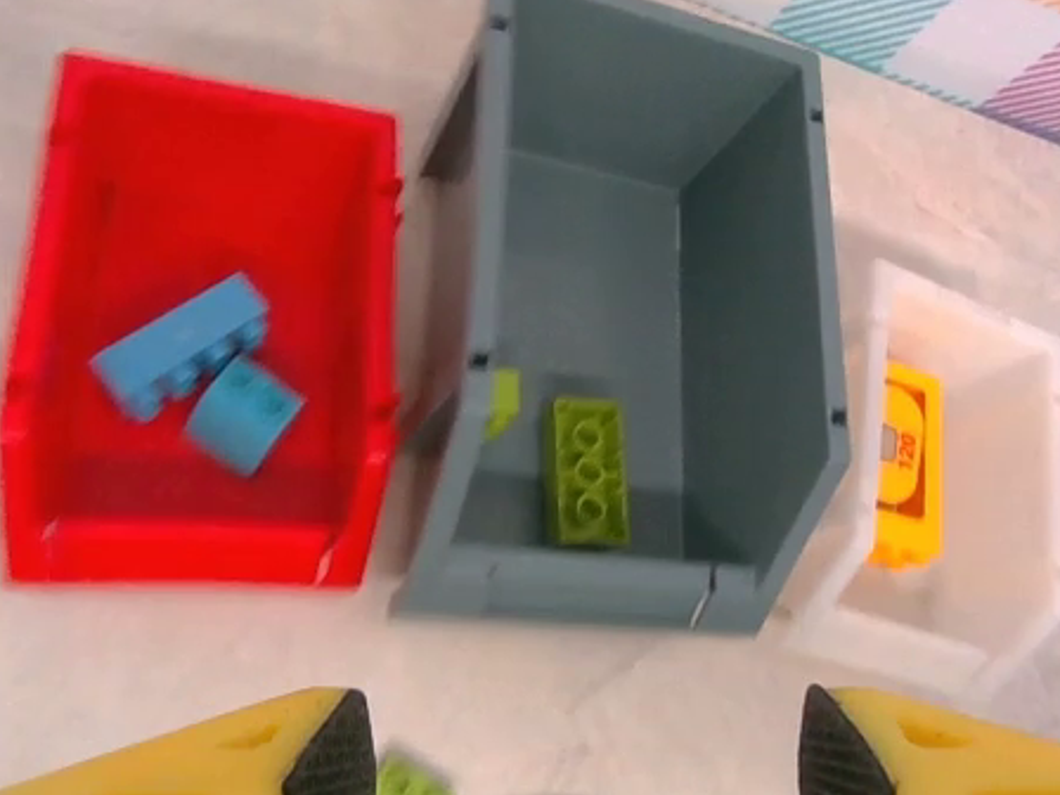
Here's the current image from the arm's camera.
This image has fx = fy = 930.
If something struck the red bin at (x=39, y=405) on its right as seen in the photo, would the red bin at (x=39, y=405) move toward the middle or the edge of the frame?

the edge

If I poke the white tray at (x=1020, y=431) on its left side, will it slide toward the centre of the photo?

no

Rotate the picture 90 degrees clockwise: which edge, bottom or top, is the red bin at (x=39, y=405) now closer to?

top

